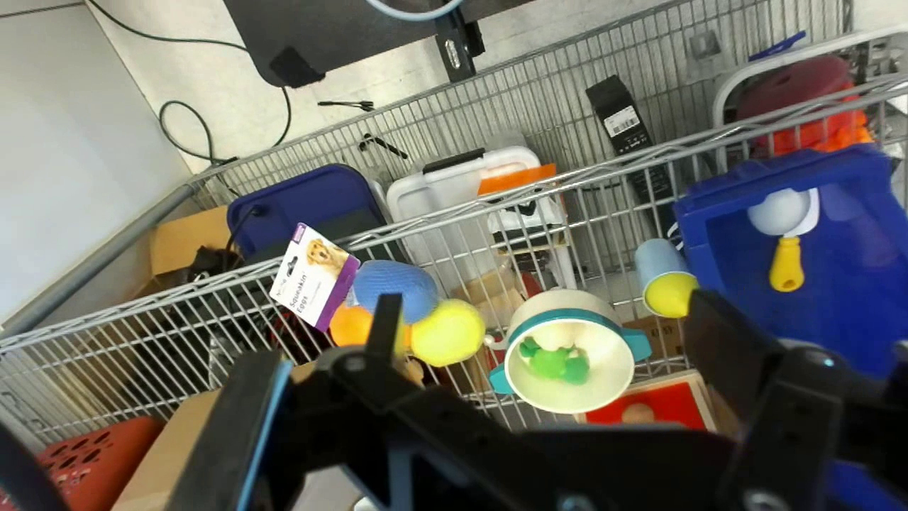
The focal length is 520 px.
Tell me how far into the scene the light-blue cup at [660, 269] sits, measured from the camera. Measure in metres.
about 0.44 metres

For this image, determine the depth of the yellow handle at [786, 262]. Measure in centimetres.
about 46 centimetres

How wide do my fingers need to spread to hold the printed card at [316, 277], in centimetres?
about 8 centimetres

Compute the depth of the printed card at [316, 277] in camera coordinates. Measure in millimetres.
about 538 millimetres

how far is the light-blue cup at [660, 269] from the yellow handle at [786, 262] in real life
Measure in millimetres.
about 118 millimetres

